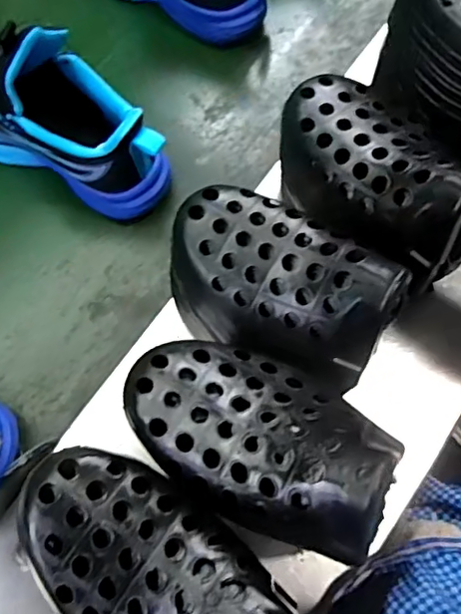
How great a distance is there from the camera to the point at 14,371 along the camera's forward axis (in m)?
0.480

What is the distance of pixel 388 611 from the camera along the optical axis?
0.369 metres

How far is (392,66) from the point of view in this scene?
0.455 m

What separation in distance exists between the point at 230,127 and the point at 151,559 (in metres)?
0.413

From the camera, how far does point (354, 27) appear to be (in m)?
0.594

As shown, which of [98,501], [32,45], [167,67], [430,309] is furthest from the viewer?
[167,67]

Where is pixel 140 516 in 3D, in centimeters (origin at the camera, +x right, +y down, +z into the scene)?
(-4.5, 10.3, 27.8)

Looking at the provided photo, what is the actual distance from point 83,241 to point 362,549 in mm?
362

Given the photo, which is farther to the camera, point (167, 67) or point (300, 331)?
point (167, 67)

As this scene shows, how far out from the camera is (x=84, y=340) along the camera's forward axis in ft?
1.599

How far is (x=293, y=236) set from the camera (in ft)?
1.175

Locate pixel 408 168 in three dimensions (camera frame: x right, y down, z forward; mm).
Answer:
(105, -82, 345)

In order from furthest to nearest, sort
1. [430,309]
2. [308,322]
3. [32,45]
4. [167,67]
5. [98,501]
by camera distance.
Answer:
[167,67], [430,309], [32,45], [308,322], [98,501]

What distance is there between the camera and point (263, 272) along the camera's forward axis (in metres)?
0.358

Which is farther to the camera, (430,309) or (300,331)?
(430,309)

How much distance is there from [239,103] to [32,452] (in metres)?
0.378

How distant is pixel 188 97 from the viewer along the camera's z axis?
22.40 inches

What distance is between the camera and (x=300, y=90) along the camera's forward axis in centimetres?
38.5

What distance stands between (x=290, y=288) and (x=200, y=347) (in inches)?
2.90

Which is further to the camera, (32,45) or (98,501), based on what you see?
(32,45)

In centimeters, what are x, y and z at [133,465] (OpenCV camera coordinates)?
(-5.1, 8.3, 29.4)

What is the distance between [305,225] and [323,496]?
17.2 cm

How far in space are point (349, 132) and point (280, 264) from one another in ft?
0.325
